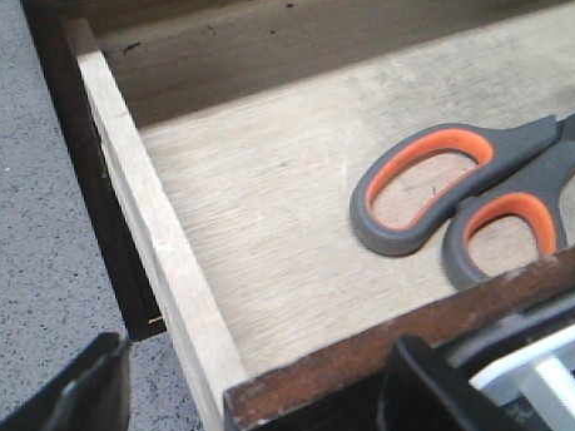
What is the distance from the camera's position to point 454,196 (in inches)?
9.54

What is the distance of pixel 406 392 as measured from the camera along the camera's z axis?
0.337 feet

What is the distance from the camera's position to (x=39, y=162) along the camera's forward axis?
435 mm

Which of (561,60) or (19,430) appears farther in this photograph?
(561,60)

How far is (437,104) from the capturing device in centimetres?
29.0

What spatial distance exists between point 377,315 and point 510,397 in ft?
0.184

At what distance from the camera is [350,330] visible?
0.212m

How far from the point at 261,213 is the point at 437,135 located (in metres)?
0.084

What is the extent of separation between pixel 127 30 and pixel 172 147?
0.285ft

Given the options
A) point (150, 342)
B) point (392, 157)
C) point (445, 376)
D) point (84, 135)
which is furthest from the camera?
point (150, 342)

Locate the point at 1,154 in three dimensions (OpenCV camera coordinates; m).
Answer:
(-0.207, -0.044, 0.440)

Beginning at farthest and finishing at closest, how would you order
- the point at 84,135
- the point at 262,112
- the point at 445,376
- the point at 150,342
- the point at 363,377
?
the point at 150,342 → the point at 262,112 → the point at 84,135 → the point at 363,377 → the point at 445,376

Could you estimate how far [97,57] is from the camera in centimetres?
21.6

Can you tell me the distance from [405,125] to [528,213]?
0.068 meters

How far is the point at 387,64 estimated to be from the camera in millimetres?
309

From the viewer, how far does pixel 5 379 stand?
12.69 inches

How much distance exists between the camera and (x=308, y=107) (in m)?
0.285

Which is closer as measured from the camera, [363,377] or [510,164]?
[363,377]

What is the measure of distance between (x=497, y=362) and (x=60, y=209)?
32.4 centimetres

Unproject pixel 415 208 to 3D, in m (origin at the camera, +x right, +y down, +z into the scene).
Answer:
(0.050, -0.003, 0.247)

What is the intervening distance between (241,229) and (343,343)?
112 mm

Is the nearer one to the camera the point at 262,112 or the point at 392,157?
the point at 392,157

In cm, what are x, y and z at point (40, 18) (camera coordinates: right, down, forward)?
(-8.0, -6.4, 19.6)
